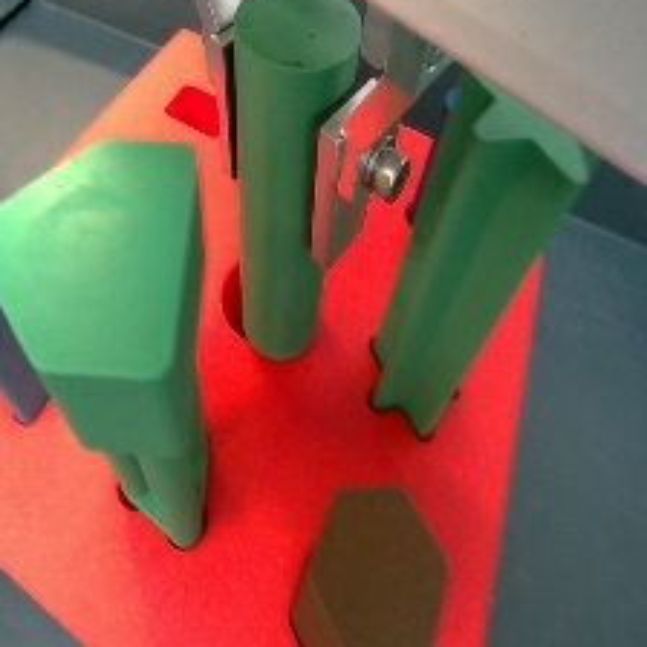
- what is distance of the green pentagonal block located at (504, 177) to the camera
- I'd estimate 10.3 centimeters.
